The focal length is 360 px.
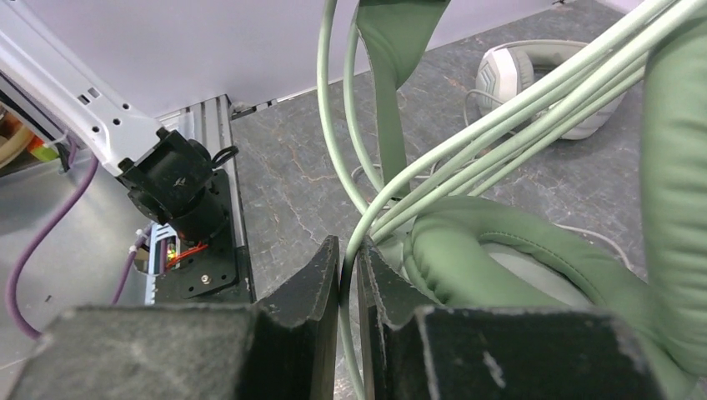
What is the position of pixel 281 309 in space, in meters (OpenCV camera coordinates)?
(-0.015, 0.023, 0.076)

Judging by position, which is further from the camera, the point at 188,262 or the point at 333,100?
the point at 333,100

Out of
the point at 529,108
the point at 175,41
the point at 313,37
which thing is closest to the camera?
the point at 529,108

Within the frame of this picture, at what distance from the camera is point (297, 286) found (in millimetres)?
92

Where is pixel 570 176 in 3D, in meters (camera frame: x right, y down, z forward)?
(0.264, -0.030, 0.431)

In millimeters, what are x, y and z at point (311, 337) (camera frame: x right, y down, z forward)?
(-7, 25, 64)

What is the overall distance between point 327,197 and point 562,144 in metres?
0.31

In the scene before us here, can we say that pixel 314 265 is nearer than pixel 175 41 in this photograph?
Yes

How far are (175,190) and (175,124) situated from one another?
334 millimetres

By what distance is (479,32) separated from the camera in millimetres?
657

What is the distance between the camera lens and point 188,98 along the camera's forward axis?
674 millimetres

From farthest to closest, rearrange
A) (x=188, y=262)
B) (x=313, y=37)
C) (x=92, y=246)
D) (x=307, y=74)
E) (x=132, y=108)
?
(x=307, y=74) → (x=313, y=37) → (x=92, y=246) → (x=188, y=262) → (x=132, y=108)

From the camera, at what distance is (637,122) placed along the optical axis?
0.46 metres

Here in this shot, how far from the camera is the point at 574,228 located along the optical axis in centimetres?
38.5

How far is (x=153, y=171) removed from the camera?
14.24 inches

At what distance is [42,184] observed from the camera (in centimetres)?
61.1

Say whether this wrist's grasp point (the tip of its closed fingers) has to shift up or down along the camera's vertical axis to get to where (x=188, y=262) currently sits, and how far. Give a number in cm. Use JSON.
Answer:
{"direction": "down", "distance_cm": 5.9}

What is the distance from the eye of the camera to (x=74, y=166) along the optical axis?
628 mm

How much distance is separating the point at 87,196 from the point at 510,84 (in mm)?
641

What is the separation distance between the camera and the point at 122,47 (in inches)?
22.88

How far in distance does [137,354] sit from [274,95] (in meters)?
0.73

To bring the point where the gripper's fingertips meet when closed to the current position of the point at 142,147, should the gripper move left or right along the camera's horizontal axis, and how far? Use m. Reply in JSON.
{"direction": "left", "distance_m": 0.207}

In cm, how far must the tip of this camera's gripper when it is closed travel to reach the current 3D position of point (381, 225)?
1.8

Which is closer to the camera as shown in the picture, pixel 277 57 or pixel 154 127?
pixel 154 127

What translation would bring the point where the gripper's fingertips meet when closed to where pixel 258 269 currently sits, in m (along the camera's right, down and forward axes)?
(-0.111, 0.065, 0.282)

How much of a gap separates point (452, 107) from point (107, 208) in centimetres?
54.8

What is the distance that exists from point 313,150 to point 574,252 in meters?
0.44
